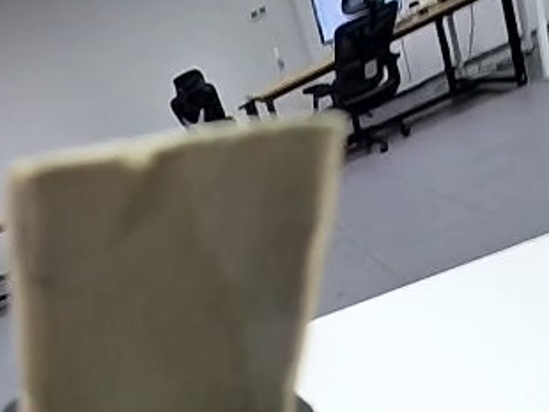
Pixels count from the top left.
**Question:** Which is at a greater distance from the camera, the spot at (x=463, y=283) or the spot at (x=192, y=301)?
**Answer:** The spot at (x=463, y=283)

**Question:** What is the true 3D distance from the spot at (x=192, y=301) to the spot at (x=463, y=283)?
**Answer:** ~44.4 cm

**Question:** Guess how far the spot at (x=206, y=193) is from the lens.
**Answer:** ~5.0 cm

